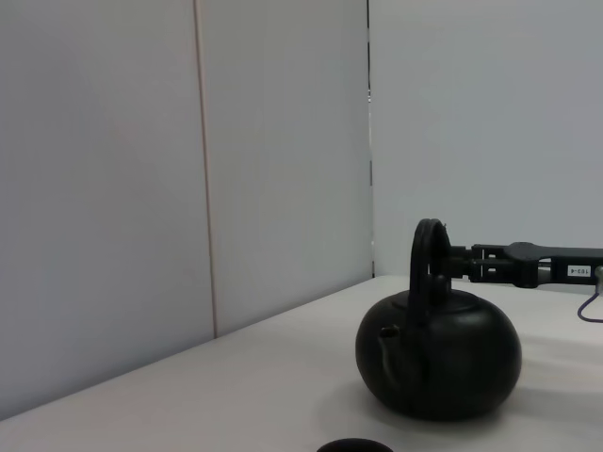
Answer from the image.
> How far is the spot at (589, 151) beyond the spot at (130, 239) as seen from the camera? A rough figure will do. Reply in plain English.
Roughly 0.21m farther from the camera.
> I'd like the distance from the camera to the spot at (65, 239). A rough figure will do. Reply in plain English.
0.53m from the camera.
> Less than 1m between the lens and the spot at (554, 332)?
yes
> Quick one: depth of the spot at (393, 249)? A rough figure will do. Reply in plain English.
0.99m from the camera.
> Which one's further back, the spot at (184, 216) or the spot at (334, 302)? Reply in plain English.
It would be the spot at (334, 302).
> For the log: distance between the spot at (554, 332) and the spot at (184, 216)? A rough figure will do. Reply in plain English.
My estimate is 0.44m.
